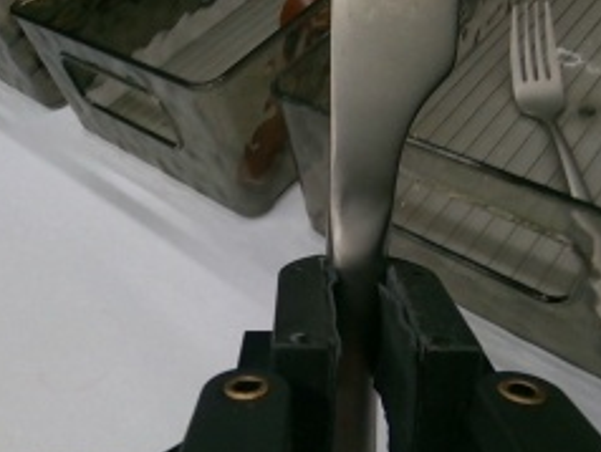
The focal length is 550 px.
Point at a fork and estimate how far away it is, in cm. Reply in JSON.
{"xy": [534, 46], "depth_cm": 29.9}
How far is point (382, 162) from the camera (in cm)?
9.3
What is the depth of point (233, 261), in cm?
24.8
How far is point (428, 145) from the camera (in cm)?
16.1
